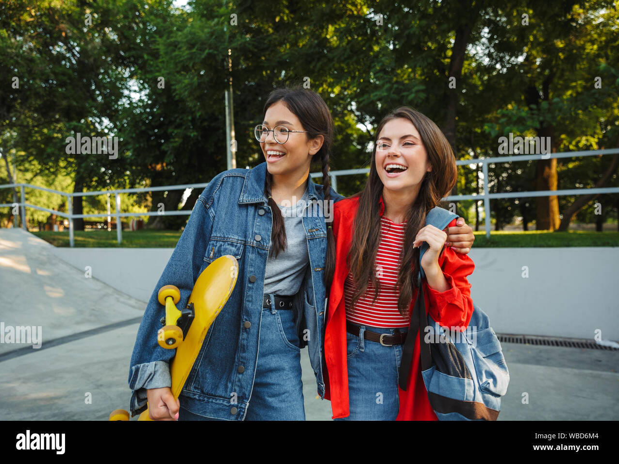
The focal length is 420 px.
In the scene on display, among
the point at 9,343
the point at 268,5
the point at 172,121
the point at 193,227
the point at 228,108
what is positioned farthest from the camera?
the point at 172,121

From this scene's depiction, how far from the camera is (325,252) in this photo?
6.22ft

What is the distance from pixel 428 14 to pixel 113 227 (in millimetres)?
37903

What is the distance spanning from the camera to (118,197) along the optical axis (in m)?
8.84

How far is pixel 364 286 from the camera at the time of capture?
6.03 feet

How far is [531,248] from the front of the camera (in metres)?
5.40

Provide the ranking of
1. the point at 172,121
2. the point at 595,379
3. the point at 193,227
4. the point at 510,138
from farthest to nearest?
the point at 172,121 → the point at 510,138 → the point at 595,379 → the point at 193,227

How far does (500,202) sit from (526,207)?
139cm

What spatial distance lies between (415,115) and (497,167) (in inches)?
861

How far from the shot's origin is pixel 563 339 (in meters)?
5.19

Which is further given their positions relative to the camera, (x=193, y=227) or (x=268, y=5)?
(x=268, y=5)

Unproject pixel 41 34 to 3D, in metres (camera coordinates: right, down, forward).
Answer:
(-10.48, -7.73, 16.54)

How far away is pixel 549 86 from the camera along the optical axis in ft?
42.4

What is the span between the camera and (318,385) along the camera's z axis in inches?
75.6

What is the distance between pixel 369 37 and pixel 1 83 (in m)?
14.6

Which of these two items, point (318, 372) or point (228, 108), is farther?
point (228, 108)

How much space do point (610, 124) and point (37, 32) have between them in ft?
69.8

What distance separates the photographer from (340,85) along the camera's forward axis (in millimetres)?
9410

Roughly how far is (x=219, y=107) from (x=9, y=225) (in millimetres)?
40811

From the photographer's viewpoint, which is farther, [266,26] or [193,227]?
[266,26]

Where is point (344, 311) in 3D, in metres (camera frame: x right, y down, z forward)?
(0.16, 0.35, 1.89)

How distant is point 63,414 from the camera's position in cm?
327

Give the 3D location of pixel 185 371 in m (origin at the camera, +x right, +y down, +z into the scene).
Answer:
(-0.44, 0.50, 1.51)
